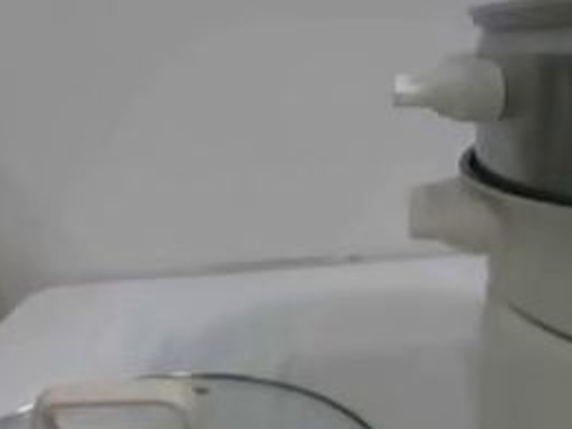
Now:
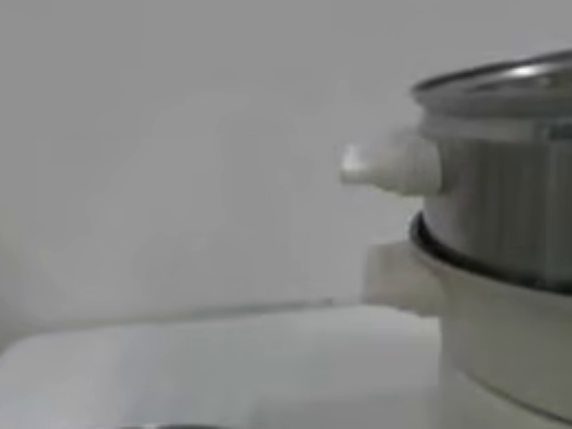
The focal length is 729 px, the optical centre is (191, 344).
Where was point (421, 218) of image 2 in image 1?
[473, 154]
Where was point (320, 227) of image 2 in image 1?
[350, 180]
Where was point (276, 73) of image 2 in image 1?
[310, 16]
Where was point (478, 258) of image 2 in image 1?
[538, 185]
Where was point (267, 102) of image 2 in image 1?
[300, 46]
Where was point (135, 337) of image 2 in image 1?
[156, 290]
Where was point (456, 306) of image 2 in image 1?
[513, 238]
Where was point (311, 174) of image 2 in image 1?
[343, 124]
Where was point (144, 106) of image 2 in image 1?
[171, 49]
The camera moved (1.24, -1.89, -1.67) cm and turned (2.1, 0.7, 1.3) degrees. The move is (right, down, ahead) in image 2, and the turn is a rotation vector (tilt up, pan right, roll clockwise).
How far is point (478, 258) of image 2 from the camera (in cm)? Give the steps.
Same point in image 1: (538, 185)
Lens distortion: small
Without the rotation = (538, 185) rotated by (-2.1, -0.7, -1.3) degrees = (521, 206)
Parallax in y = 206 - 258 = -52 px
Pixels from centre = 206 - 344 = -138 px
Depth = (focal length * move down - pixels from centre * move ahead) / parallax = (729 * (-1.89) - (-138) * (-1.67)) / (-52) = (-1377.81 - 230.46) / (-52) = -1608.27 / (-52) = 30.9 cm
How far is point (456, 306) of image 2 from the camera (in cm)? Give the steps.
Same point in image 1: (513, 238)
Lens distortion: small
Without the rotation = (513, 238) rotated by (-2.1, -0.7, -1.3) degrees = (499, 259)
Parallax in y = 259 - 306 = -47 px
Pixels from centre = 259 - 344 = -85 px
Depth = (focal length * move down - pixels from centre * move ahead) / parallax = (729 * (-1.89) - (-85) * (-1.67)) / (-47) = (-1377.81 - 141.95) / (-47) = -1519.76 / (-47) = 32.3 cm
